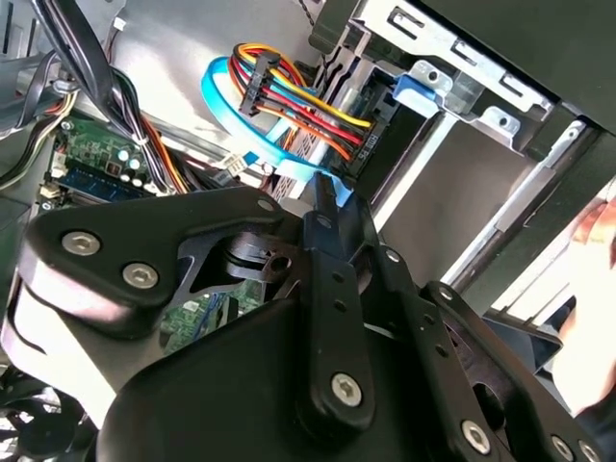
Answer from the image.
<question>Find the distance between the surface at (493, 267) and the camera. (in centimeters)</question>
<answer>From the viewpoint of this photo, the surface at (493, 267) is 16.5 cm away.</answer>
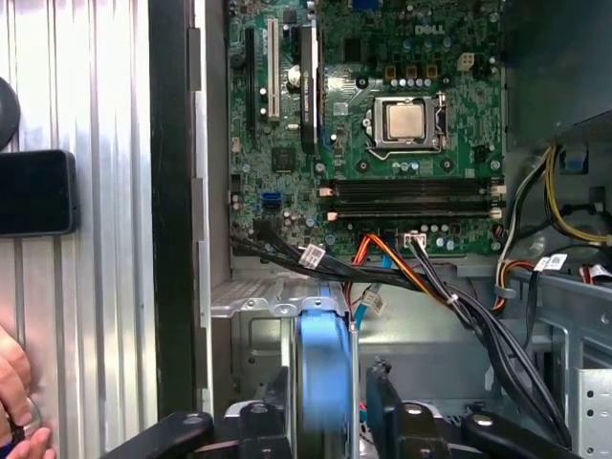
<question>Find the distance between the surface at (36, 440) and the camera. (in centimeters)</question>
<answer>From the viewpoint of this photo, the surface at (36, 440) is 35.9 cm away.</answer>
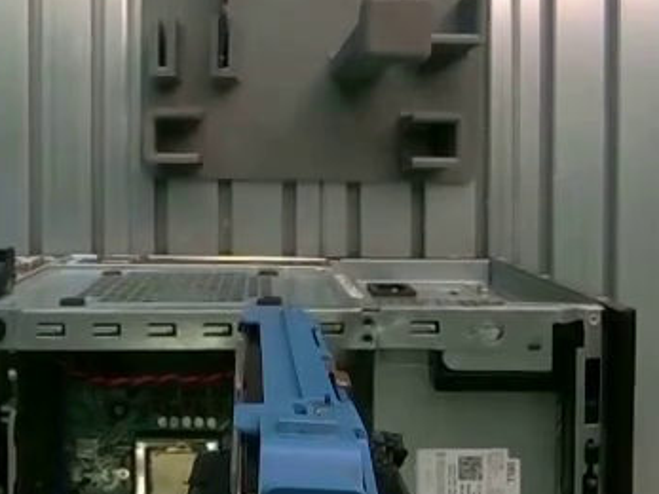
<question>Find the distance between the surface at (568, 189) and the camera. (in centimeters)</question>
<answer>From the viewpoint of this photo, the surface at (568, 189) is 48.0 cm away.</answer>
